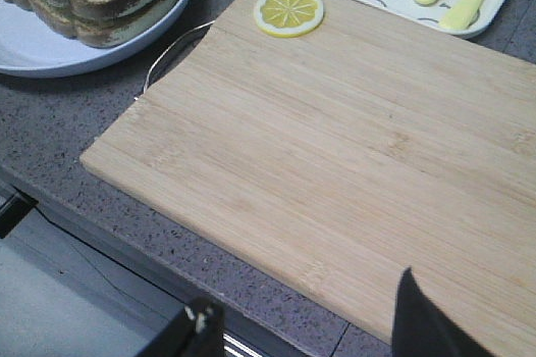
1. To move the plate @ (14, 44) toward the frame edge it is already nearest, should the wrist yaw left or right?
Right.
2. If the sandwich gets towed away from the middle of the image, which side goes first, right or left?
Left.
